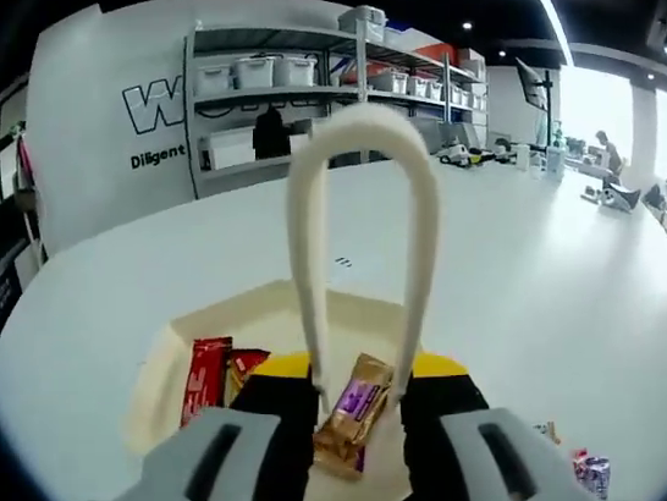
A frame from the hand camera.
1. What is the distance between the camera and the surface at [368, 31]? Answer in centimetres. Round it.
178 cm
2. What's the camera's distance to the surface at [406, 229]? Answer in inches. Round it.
16 in
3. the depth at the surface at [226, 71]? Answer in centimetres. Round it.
138 cm
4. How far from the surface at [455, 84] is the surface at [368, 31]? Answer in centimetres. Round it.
242 cm
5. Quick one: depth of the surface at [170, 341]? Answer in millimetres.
169 mm
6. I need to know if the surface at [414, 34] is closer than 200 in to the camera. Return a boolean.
true
